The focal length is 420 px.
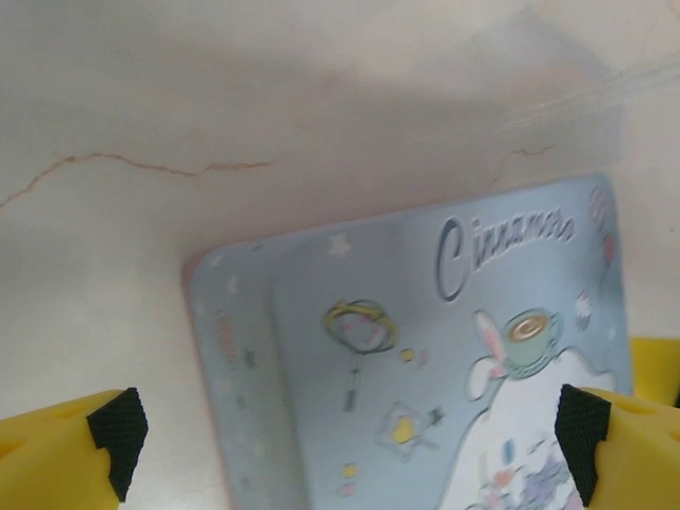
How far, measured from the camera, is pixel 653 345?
0.223 meters

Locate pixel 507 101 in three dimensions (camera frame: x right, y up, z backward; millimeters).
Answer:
(108, 98, -270)

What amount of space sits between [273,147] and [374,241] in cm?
8.6

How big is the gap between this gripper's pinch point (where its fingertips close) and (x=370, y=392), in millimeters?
9

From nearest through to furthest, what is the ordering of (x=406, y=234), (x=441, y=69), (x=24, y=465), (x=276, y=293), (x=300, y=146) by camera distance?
(x=24, y=465) < (x=276, y=293) < (x=406, y=234) < (x=300, y=146) < (x=441, y=69)

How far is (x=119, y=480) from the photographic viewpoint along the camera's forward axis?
86 mm

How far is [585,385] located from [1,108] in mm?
223

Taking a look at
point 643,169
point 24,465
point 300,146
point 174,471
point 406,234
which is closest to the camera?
point 24,465

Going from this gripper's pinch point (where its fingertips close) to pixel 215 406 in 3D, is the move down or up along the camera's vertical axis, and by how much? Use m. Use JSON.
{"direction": "down", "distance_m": 0.021}

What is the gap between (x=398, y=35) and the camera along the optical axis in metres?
0.214

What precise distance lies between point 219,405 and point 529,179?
243 mm

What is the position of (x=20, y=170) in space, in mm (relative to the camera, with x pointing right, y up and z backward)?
(-95, 24, -122)

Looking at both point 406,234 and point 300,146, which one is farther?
point 300,146

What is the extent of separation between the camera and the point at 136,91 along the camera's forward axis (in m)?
0.141

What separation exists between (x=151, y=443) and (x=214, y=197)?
0.089 m

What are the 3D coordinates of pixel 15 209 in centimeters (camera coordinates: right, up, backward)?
(-9.5, 1.3, -12.1)

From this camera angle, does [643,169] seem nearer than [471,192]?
No

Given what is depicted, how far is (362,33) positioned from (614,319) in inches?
6.86

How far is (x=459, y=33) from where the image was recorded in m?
0.243

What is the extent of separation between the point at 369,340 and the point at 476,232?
0.052m

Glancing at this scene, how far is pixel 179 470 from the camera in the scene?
146mm

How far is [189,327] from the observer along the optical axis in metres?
0.150

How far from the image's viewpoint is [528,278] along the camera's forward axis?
0.142 metres

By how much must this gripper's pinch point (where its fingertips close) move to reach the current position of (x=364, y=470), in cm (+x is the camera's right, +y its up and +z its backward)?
(0.4, -1.8, -0.7)

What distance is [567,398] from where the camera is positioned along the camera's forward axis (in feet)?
0.294

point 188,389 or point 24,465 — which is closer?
point 24,465

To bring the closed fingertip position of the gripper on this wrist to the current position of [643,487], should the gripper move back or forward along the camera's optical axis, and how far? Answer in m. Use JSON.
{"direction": "back", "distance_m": 0.025}
